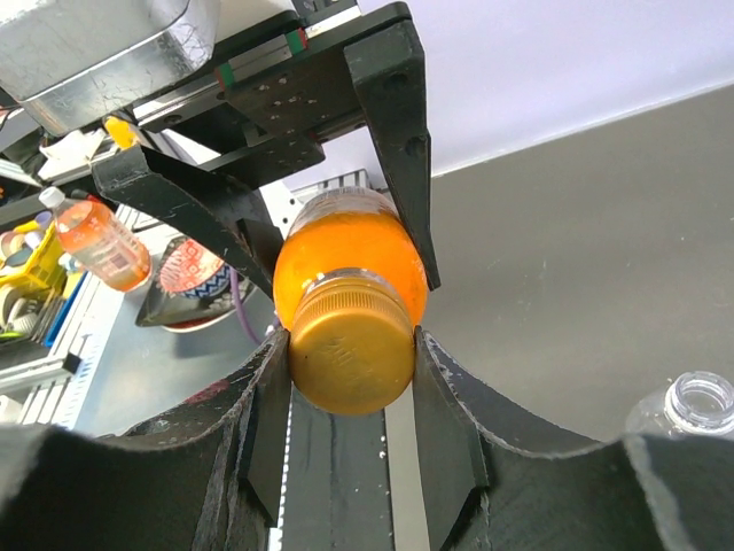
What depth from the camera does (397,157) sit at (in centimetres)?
16.5

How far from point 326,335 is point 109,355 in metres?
0.72

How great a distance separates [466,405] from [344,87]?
118 mm

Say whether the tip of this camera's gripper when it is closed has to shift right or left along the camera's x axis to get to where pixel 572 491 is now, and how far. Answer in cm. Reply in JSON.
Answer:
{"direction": "right", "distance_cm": 1.8}

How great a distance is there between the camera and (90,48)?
84 mm

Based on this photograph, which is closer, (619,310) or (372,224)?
(372,224)

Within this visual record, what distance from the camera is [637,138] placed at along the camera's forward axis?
63.2cm

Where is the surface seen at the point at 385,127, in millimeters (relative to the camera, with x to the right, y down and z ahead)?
(6, -51, 153)

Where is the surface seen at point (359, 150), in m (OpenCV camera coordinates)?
(-0.013, -0.223, 0.782)

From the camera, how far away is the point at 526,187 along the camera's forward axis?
2.118ft

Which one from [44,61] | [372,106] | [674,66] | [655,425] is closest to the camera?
[44,61]

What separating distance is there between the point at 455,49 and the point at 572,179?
0.836 feet

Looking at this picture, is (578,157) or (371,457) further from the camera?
(578,157)

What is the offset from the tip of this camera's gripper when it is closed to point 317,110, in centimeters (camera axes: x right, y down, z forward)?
(-1.5, -8.2, 1.6)

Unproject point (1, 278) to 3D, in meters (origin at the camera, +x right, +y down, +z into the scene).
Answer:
(-1.786, -0.005, 2.173)

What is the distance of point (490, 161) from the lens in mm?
710

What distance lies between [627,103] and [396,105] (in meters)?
0.75

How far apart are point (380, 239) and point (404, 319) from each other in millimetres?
42

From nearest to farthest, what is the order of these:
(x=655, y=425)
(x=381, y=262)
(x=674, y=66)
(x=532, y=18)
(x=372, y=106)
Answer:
(x=372, y=106) → (x=381, y=262) → (x=655, y=425) → (x=532, y=18) → (x=674, y=66)

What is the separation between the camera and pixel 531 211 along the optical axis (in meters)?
0.61

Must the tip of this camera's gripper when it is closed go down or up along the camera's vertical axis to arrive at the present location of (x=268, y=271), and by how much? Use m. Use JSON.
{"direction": "up", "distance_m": 0.024}

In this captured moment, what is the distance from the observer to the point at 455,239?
631 mm

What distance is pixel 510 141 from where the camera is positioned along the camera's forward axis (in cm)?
77.0

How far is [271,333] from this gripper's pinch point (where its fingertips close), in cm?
49.7

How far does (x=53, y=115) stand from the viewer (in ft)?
0.30

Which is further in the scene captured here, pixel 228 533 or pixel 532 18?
pixel 532 18

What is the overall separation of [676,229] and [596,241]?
86mm
